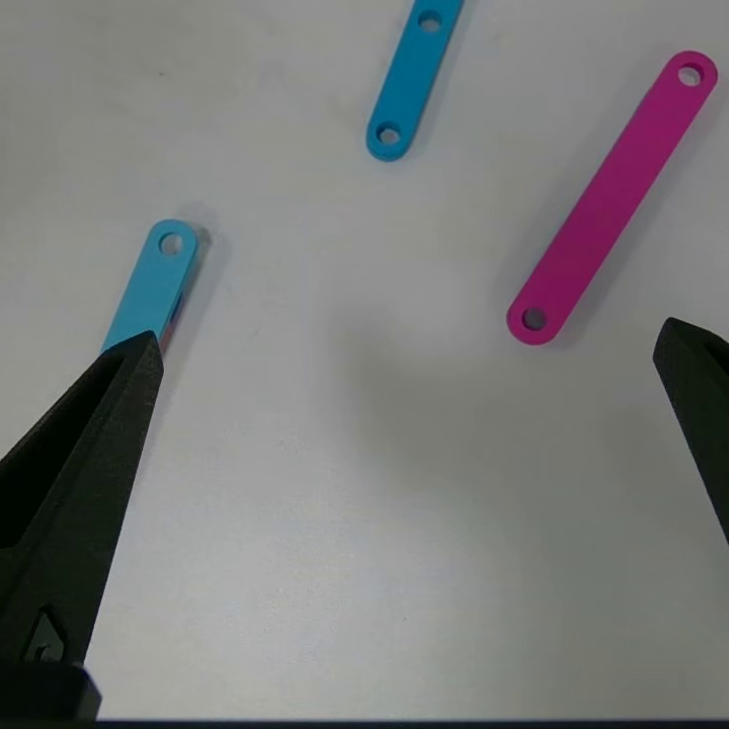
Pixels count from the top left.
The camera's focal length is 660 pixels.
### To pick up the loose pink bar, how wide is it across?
Approx. 19 millimetres.

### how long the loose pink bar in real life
Approx. 130 millimetres.

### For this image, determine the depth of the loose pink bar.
Approx. 244 millimetres.

